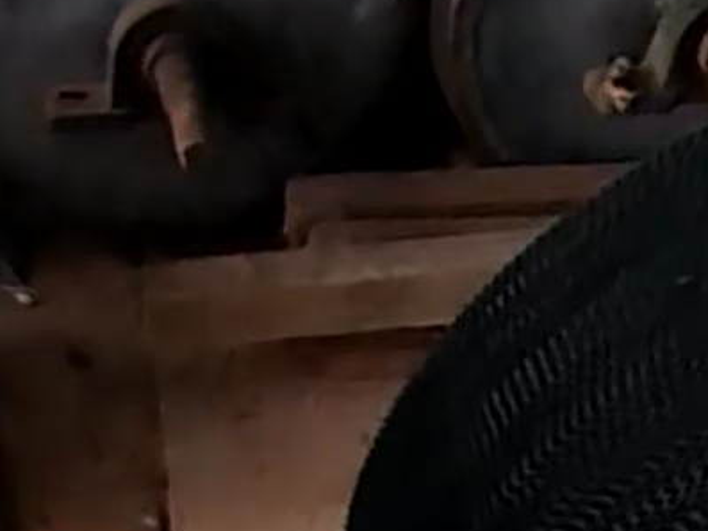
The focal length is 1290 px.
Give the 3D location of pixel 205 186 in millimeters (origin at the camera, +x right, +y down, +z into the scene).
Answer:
(-165, -88, 1425)

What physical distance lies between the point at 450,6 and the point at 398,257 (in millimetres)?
275

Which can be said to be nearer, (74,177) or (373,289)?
(373,289)

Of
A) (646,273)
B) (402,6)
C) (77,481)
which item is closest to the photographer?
(646,273)

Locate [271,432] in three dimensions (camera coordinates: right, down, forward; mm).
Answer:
(-88, 179, 1383)

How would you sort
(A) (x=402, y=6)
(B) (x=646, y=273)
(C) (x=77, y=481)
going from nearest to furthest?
(B) (x=646, y=273)
(C) (x=77, y=481)
(A) (x=402, y=6)

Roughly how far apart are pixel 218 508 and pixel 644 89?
629 mm

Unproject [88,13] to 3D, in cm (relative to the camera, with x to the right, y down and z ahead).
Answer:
(-28.6, -27.2, 136.7)

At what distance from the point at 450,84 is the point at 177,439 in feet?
1.608

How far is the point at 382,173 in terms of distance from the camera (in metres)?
1.508

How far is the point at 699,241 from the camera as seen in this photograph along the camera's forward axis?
56.0 centimetres

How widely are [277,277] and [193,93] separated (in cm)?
19.8

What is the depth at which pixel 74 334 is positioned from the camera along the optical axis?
1.429 meters

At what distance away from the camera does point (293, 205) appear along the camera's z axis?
4.763 ft

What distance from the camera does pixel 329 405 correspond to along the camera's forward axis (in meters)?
1.393

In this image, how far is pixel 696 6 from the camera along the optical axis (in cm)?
133.7

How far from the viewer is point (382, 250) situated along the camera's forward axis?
1312 mm

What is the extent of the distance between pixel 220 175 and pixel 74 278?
23.9 cm

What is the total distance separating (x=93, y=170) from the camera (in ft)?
4.677

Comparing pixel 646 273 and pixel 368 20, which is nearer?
pixel 646 273

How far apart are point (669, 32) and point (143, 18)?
550 millimetres

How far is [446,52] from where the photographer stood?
1.390m
